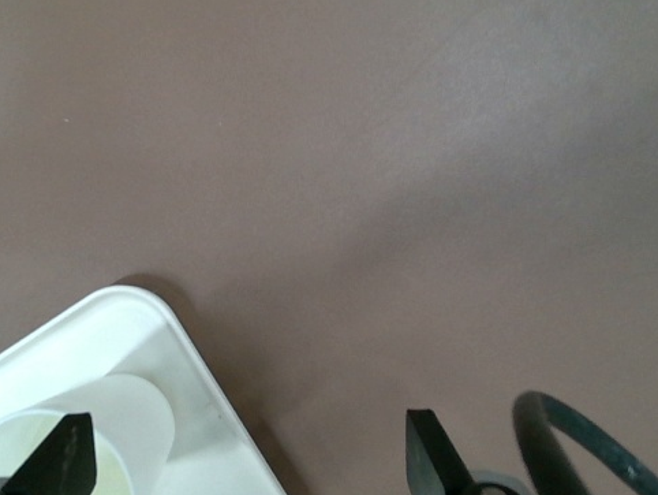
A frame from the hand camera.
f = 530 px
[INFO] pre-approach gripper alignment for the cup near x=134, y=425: left: 0.059 m, down: 0.044 m
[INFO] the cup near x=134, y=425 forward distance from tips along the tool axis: 0.080 m
